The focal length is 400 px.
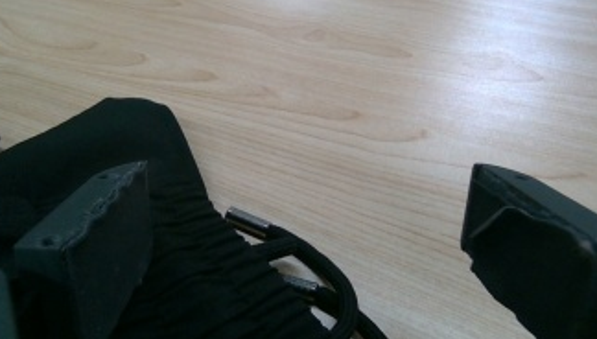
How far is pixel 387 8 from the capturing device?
0.265 meters

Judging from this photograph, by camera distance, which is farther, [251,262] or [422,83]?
[422,83]

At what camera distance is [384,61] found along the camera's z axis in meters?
0.230

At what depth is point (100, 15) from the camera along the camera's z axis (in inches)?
10.75

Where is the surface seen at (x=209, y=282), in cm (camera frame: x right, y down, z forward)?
(-2.7, 3.4, 11.8)

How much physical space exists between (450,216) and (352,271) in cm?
4.7

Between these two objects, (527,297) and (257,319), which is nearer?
(527,297)

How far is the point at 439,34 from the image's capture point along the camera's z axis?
245 mm

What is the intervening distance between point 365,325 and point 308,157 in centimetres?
8.0

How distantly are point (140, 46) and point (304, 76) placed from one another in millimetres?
109

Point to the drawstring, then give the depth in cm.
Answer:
(317, 293), 13.2 cm

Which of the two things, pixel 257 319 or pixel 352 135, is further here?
pixel 352 135

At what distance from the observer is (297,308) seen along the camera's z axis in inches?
4.62

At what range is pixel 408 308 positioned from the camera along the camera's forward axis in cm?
14.3

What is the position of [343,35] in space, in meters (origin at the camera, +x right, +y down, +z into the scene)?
(0.028, -0.082, 0.247)

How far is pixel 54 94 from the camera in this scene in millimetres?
220

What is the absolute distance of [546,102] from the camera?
8.09 inches

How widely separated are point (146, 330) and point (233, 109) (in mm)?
129
